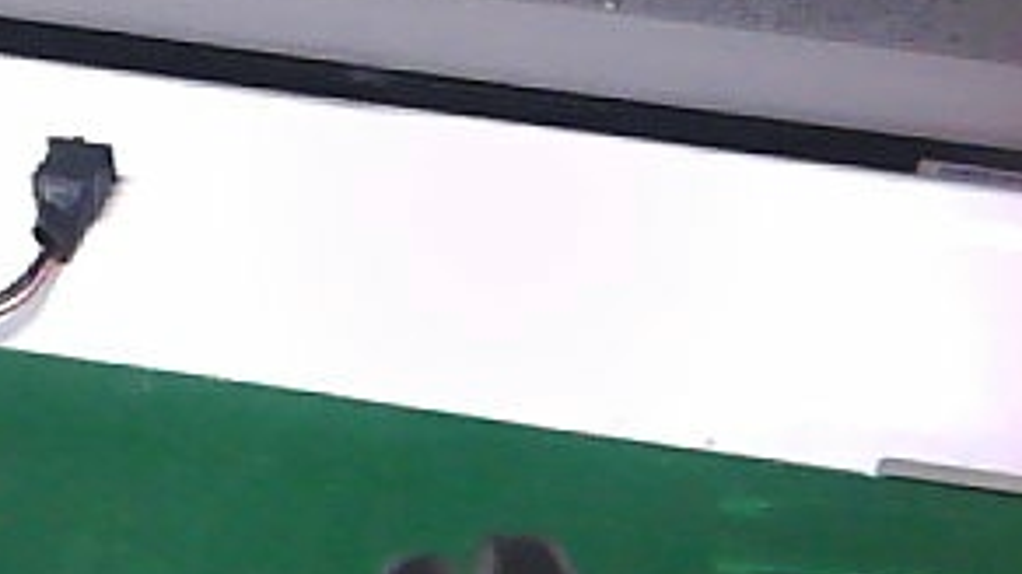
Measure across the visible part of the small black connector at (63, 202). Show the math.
Real size ~ 3.5 cm
Endpoints: (42, 245), (92, 145)
Apparent size = sqrt((92 - 42)**2 + (245 - 145)**2) = 112 px
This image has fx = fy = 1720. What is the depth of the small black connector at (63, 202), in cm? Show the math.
Depth = focal length * real size / apparent size = 1720 * 3.5 / 112 = 53.8 cm
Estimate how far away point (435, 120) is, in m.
0.553
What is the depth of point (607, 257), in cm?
51.2
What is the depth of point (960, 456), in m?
0.461
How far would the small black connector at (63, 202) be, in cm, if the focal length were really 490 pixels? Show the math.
Depth = focal length * real size / apparent size = 490 * 3.5 / 112 = 15.3 cm
